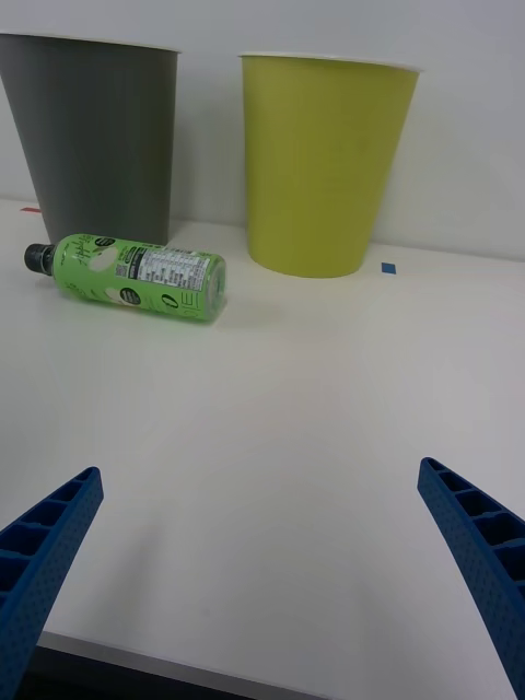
(1) Which is the more faraway one, the light green bin at (323, 163) or the spot at pixel (385, 568)? Return JSON.
Solution: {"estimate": "light green bin at (323, 163)"}
(2) Which is the more faraway one, the gray bin at (96, 136) or the spot at pixel (206, 640)? Return JSON.
Solution: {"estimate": "gray bin at (96, 136)"}
(3) Which is the more faraway one, the spot at pixel (420, 347) or the spot at pixel (306, 206)? Return JSON.
Solution: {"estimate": "spot at pixel (306, 206)"}
(4) Which is the more faraway one, the spot at pixel (269, 603) or the spot at pixel (342, 229)? Return JSON.
Solution: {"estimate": "spot at pixel (342, 229)"}
(5) Distance of the light green bin at (323, 163) relative to the gray bin at (96, 136)? (in inches) Return JSON.
Solution: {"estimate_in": 9.5}
(6) How far off is the spot at pixel (173, 609) from whoever took this picture? (in inches) Return JSON.
Solution: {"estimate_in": 7.7}
